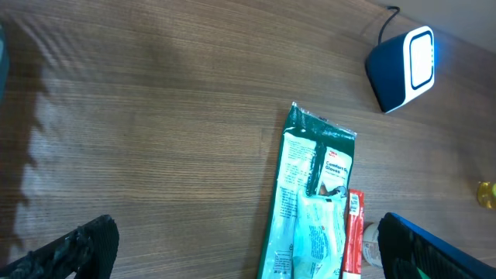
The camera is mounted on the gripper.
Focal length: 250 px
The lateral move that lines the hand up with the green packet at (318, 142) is 4.0 in right.
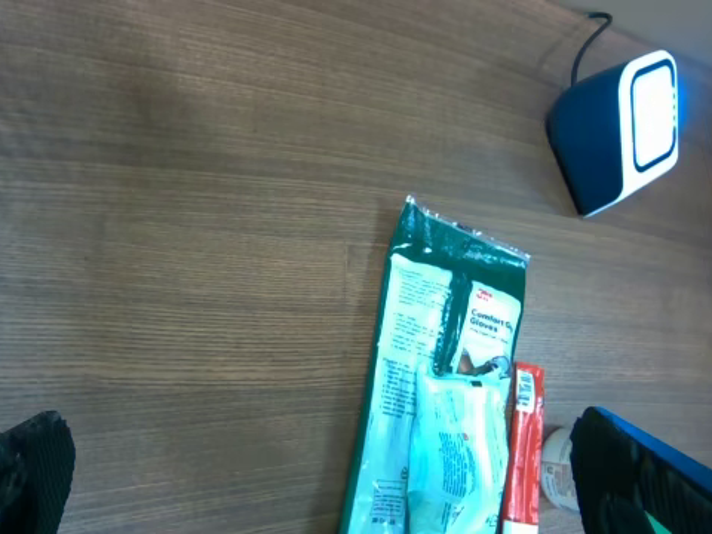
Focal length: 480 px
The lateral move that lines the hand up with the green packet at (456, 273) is 4.0 in right.
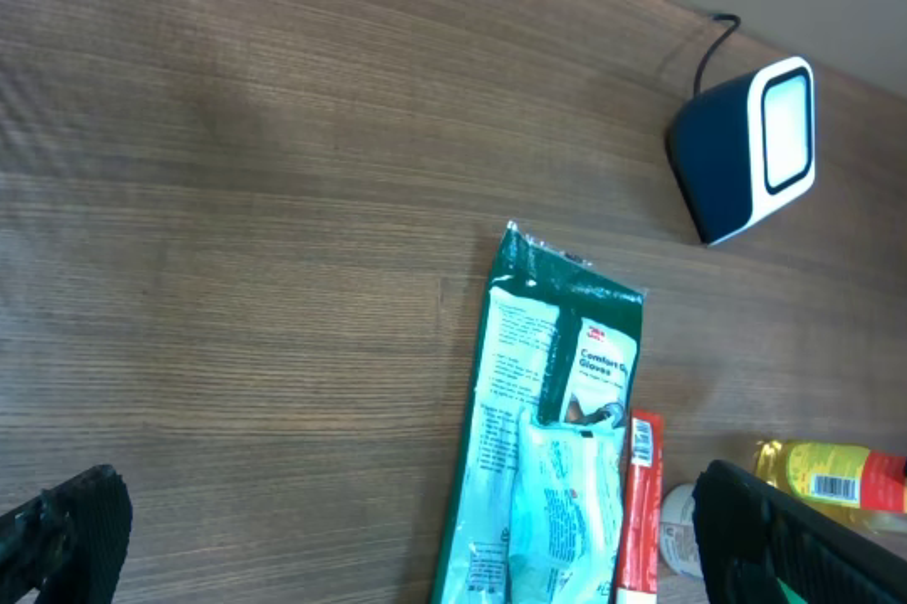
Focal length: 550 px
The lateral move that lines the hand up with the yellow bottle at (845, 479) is 12.1 in right.
